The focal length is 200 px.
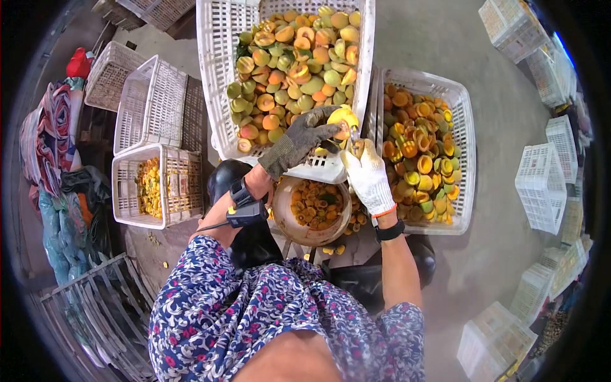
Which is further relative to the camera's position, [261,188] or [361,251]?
[361,251]

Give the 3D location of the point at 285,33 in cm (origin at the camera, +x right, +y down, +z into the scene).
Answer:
(-3.7, -40.3, 38.4)

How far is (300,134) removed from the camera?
0.325 m

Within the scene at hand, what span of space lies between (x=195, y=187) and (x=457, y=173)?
3.878 feet

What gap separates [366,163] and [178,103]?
1.158 meters

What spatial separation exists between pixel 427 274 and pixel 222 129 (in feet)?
2.087

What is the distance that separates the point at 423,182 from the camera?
1.681 feet

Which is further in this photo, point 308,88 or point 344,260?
point 344,260

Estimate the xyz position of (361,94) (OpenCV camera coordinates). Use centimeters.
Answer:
(11.9, -18.0, 32.9)

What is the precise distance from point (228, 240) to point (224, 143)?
0.289 m

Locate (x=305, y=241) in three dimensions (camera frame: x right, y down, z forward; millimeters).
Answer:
(20, 176, 646)

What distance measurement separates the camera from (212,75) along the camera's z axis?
0.384 metres

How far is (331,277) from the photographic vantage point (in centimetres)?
47.9

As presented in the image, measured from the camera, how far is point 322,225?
0.838 m

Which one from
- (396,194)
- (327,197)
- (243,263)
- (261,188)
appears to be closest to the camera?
(261,188)

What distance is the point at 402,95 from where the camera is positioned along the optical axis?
55.4 centimetres

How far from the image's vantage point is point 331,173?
0.515m

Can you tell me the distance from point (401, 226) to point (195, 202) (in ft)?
3.065

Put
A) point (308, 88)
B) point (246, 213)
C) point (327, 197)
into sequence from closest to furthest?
point (246, 213) → point (308, 88) → point (327, 197)

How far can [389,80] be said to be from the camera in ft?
1.951

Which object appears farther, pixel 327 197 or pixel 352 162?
pixel 327 197

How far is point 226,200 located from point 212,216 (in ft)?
0.144

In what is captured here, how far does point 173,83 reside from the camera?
2.784ft
